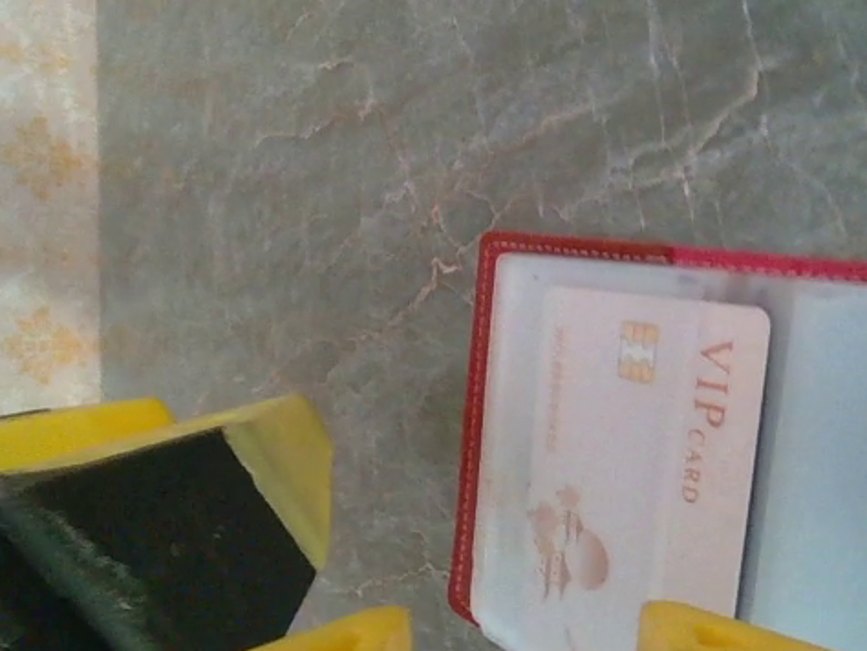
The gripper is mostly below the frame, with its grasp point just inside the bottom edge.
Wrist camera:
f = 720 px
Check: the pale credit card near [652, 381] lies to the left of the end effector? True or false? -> False
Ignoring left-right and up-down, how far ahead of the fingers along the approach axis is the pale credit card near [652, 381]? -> It's 66 millimetres.
